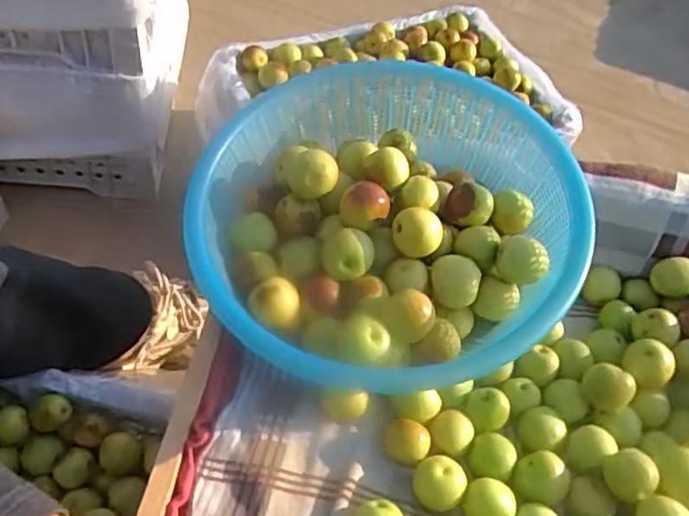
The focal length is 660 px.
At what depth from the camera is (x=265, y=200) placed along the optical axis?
0.504 meters

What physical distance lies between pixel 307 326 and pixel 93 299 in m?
0.258

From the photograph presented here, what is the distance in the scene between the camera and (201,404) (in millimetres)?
445

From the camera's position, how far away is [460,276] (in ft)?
1.500

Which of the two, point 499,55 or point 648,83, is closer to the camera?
point 499,55

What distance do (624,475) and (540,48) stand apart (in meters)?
1.037

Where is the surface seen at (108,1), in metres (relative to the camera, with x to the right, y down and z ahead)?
(-0.249, -0.272, 0.690)

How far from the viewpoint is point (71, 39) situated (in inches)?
29.46

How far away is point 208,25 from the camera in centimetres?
123.1

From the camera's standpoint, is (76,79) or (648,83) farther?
(648,83)

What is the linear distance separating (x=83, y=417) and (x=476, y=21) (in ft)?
2.345

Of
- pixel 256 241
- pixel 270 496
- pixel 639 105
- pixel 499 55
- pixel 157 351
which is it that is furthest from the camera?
pixel 639 105

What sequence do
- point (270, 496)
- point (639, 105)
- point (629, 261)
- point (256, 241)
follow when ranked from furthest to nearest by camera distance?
1. point (639, 105)
2. point (629, 261)
3. point (256, 241)
4. point (270, 496)

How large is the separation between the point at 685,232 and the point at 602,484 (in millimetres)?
218

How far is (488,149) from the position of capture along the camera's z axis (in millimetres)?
544

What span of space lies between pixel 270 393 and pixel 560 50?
1091 mm

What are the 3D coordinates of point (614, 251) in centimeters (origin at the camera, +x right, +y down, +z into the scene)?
(22.2, -0.5, 54.7)

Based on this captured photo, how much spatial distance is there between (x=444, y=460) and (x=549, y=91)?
0.599 metres

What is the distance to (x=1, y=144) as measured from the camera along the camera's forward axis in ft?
2.770

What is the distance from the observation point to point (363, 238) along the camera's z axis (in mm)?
463

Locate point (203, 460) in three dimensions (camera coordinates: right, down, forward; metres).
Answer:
(-0.092, 0.133, 0.431)

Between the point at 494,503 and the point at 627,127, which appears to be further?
the point at 627,127

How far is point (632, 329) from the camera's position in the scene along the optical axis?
0.509m
